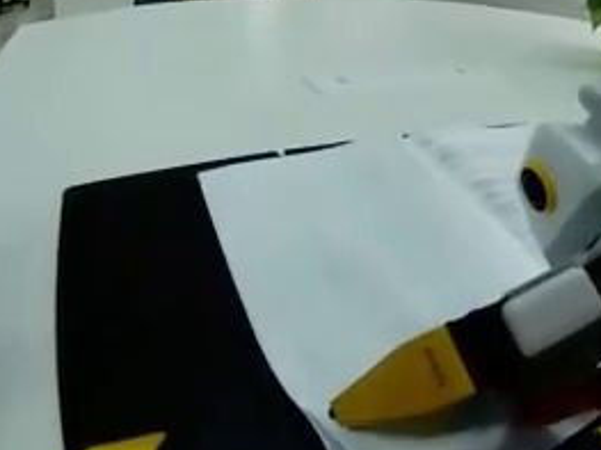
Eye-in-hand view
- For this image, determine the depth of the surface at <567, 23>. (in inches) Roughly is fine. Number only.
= 48
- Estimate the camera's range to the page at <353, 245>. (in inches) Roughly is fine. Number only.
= 12
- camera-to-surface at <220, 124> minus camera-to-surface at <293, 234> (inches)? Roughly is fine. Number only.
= 5
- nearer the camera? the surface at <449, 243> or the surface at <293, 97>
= surface at <449, 243>
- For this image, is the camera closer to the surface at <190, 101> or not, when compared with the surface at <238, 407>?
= no
